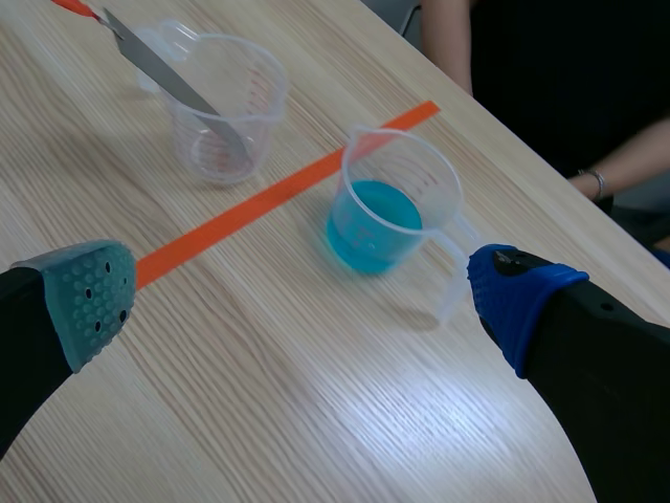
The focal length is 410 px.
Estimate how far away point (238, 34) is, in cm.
45.3
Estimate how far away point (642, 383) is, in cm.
6.3
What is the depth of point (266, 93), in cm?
33.6
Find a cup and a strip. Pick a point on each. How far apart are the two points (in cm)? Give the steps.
Cup: at (399, 194), depth ≈ 35.8 cm
Strip: at (186, 246), depth ≈ 31.5 cm
Offset in the image plane ≈ 17.5 cm
Depth offset = 35.8 - 31.5 = 4.3 cm
Distance = √(offset in the image plane² + depth offset²) = √(17.5² + 4.3²) = 18.0 cm
